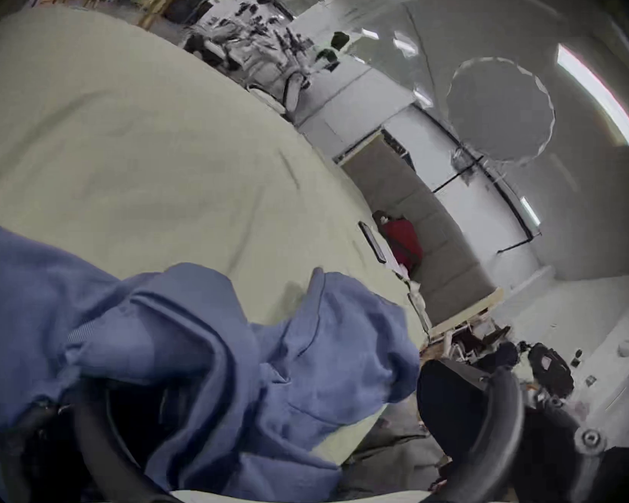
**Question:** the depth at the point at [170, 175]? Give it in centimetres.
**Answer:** That's 16.9 centimetres.

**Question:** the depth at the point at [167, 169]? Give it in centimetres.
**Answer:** That's 16.8 centimetres.

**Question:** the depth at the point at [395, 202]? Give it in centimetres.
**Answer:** That's 111.3 centimetres.

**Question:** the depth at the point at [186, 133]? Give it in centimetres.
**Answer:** That's 22.6 centimetres.

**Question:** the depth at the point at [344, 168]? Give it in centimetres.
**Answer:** That's 136.3 centimetres.

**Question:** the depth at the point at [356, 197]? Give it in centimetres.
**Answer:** That's 102.9 centimetres.

